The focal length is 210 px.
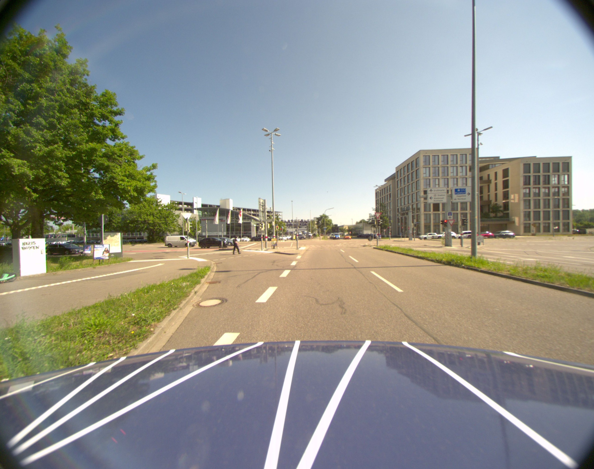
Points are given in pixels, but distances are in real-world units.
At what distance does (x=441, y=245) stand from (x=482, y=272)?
79.3 ft

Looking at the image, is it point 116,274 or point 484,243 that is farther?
point 484,243

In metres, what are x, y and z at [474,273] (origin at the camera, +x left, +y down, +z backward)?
(-6.38, 1.34, -7.55)

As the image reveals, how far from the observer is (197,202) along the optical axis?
5280 cm

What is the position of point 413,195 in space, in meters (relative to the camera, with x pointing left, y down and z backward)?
(-37.83, -13.69, -68.60)

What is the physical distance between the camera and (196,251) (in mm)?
26734

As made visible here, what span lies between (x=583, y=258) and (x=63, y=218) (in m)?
35.6

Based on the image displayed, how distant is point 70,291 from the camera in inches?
255

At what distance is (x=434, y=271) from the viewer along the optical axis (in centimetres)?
862

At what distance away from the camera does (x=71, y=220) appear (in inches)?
715

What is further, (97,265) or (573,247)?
(573,247)

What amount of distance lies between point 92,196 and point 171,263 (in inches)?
287

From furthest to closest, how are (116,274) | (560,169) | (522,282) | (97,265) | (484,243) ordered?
(560,169)
(484,243)
(97,265)
(116,274)
(522,282)

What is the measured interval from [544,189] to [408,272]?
8873 cm

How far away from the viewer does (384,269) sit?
9679 mm

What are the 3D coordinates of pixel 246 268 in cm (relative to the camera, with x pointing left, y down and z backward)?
(279, 171, -1134)

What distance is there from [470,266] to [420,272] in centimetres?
207

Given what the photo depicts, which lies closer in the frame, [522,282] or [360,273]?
[522,282]

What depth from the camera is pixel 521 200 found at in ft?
204

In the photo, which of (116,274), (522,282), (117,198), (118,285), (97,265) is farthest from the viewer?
(117,198)

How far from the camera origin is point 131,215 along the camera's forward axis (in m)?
49.6

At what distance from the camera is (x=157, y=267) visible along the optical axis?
12.1 meters

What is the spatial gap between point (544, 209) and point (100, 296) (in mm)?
97057
